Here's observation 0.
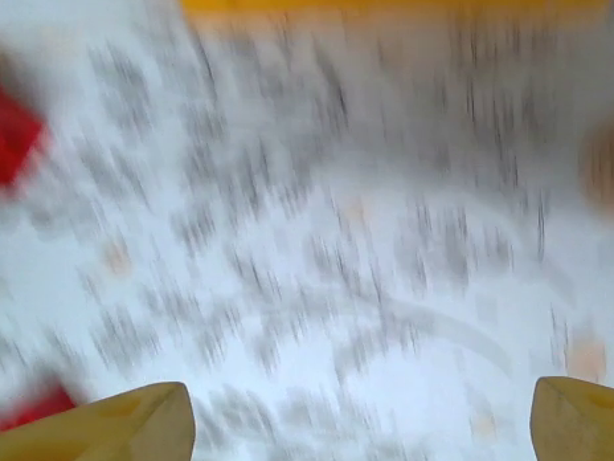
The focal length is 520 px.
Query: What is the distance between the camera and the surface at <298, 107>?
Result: Around 7.2 inches.
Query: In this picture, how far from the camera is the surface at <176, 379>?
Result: Around 8.3 inches.
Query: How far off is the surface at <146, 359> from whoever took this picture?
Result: Around 8.4 inches.
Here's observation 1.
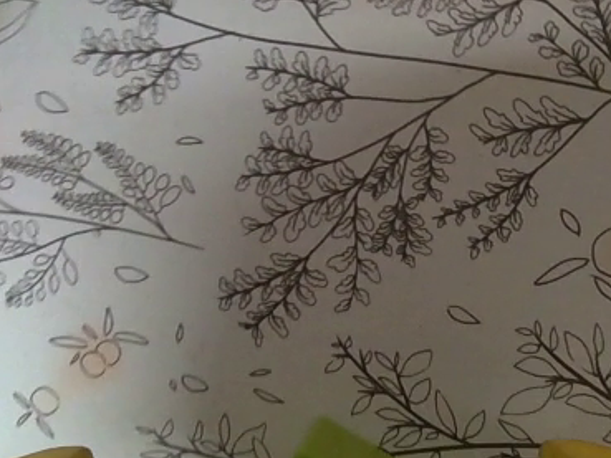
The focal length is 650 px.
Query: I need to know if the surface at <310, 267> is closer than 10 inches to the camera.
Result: Yes.
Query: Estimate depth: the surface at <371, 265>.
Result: Around 4.5 inches.
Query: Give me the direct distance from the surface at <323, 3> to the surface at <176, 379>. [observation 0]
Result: Around 5.9 inches.
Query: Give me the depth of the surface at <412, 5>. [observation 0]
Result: Around 5.5 inches.
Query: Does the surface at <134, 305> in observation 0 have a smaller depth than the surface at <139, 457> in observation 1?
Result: No.
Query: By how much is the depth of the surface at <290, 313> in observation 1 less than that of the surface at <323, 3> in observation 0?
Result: 1.1 inches.
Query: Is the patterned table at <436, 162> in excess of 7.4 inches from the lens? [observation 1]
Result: No.
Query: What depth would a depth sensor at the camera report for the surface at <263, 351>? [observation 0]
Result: Around 7.8 inches.
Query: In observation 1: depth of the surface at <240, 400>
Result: Around 4.6 inches.
